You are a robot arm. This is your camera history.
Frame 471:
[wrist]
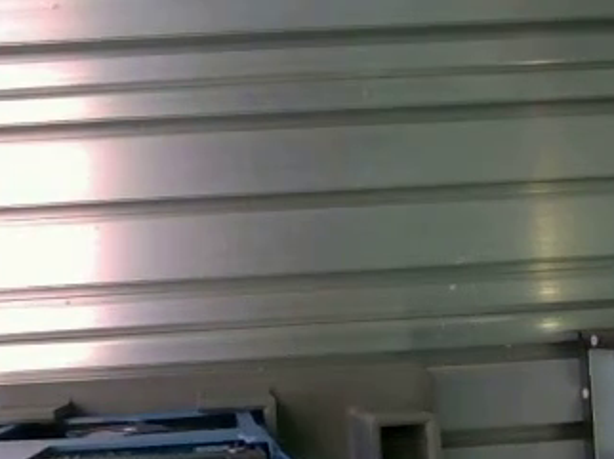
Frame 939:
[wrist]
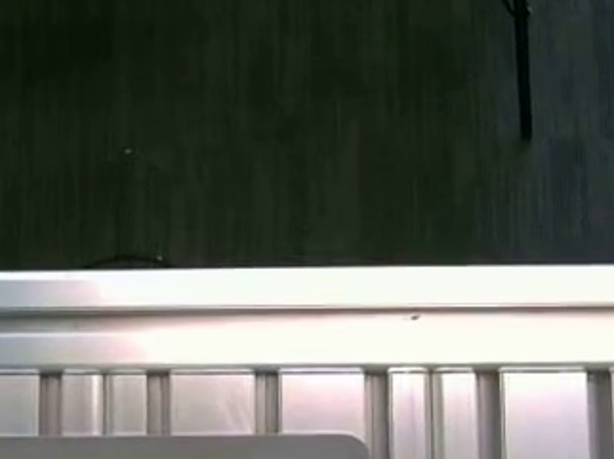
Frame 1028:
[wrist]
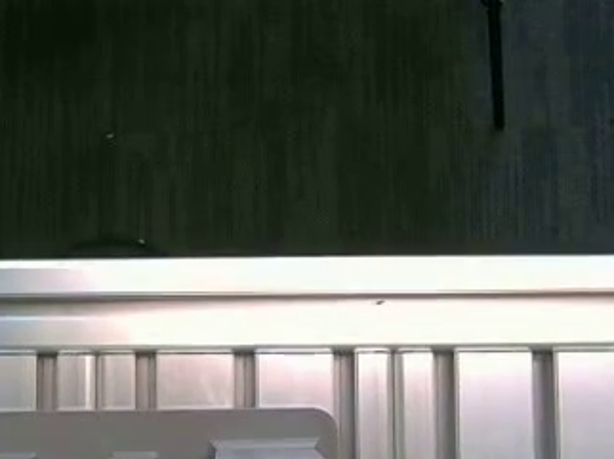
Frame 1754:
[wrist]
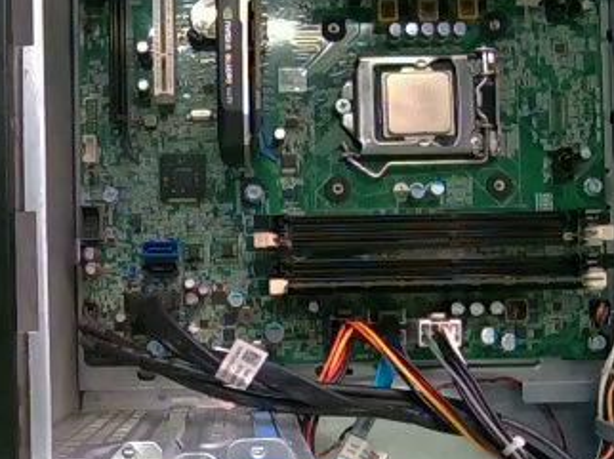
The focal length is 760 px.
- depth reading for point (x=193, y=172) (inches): 13.7
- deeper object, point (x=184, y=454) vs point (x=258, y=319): point (x=258, y=319)
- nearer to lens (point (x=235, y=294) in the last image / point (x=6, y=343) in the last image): point (x=6, y=343) in the last image
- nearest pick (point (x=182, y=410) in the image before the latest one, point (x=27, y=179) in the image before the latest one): point (x=182, y=410) in the image before the latest one
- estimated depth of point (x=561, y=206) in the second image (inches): 42.2
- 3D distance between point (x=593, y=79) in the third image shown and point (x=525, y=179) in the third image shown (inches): 6.9
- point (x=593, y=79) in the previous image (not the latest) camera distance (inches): 44.9
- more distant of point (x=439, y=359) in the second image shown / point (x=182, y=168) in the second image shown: point (x=182, y=168) in the second image shown
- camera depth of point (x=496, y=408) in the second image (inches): 10.7
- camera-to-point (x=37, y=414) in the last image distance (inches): 7.4
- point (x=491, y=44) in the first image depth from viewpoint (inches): 15.4
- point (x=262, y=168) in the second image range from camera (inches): 41.8
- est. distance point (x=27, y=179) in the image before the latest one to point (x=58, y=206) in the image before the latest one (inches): 2.4
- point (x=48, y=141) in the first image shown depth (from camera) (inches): 14.1
